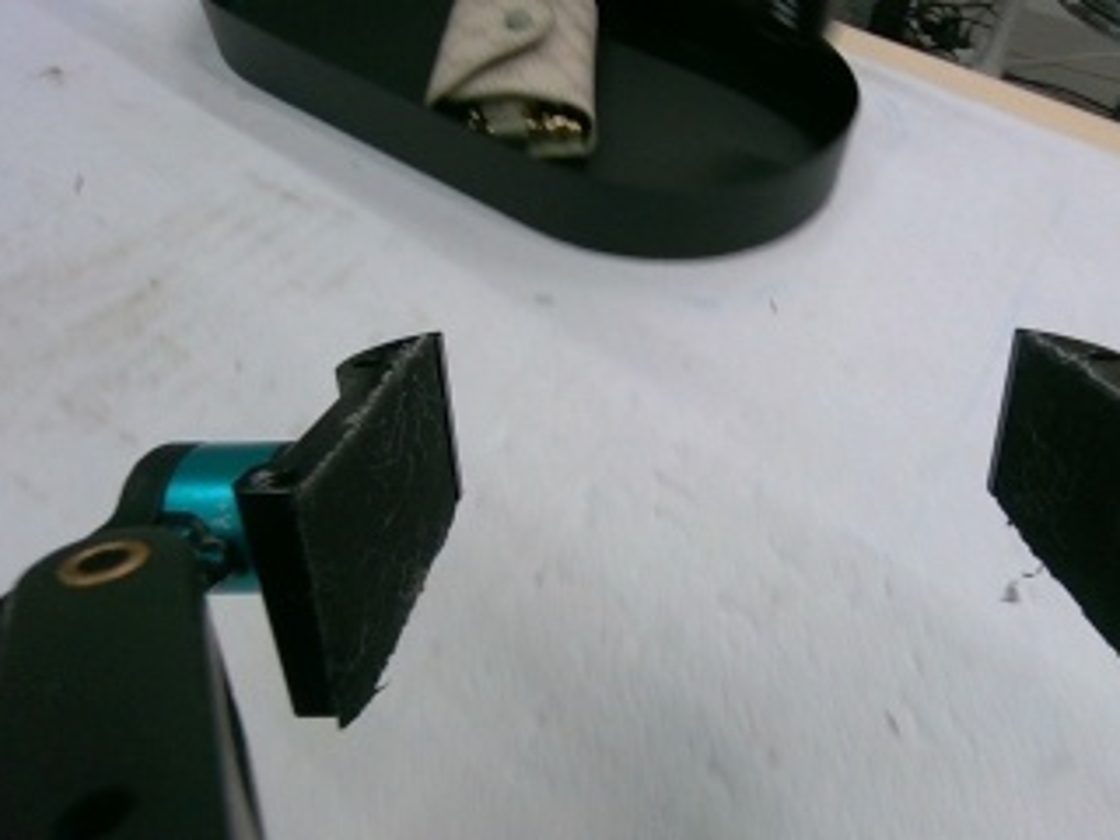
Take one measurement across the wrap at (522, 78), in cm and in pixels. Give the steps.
Physical size ≈ 6.1 cm
Endpoints: (432, 78), (593, 78)
Size in the image = 593 − 432 = 161 px
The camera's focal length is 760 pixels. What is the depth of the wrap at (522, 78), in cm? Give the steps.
Distance from the camera = focal length × physical size ÷ size in the image = 760 × 6.1 ÷ 161 = 28.8 cm
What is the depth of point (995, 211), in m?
0.30
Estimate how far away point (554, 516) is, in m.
0.20
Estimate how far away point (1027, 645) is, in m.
0.18
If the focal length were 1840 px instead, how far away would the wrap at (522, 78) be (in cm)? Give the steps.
Distance from the camera = focal length × physical size ÷ size in the image = 1840 × 6.1 ÷ 161 = 69.7 cm
